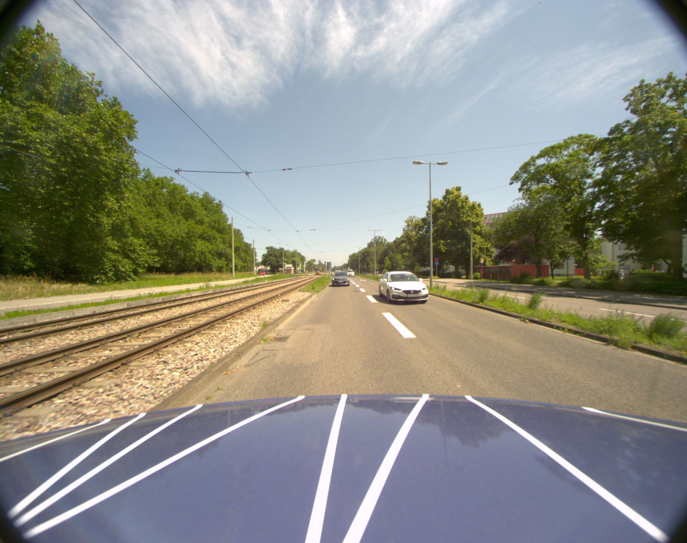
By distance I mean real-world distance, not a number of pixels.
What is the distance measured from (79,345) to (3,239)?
17.5 meters

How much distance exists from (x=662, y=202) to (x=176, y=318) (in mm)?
22945

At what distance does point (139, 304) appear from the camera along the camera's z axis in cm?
1047

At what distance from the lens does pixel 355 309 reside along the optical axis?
33.4ft

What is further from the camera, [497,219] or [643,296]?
[497,219]

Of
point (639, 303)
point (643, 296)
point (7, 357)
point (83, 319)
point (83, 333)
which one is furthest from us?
point (643, 296)

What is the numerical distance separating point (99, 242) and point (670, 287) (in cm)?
3902

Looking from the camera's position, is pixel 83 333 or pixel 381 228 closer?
pixel 83 333

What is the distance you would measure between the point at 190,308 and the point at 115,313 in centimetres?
246

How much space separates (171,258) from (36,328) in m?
45.8

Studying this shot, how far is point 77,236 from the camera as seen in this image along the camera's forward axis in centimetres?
1951

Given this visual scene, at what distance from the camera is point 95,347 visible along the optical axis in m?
4.76

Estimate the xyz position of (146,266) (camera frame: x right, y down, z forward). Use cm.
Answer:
(-3011, -123, 3672)

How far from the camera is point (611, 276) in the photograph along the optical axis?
61.7ft

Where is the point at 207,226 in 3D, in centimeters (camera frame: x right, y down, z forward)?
(-3135, -1086, 5505)

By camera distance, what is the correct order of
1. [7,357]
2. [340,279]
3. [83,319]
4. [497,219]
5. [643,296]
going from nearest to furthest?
1. [7,357]
2. [83,319]
3. [643,296]
4. [340,279]
5. [497,219]

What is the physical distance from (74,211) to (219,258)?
5539 cm

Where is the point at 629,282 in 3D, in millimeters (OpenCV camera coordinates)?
(18481, 535, 15688)

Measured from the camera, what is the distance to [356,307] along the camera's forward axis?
1064cm

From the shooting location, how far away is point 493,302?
9530 millimetres

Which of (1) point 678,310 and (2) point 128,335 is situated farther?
(1) point 678,310

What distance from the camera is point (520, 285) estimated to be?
21.8 m

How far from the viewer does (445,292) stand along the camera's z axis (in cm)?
1332
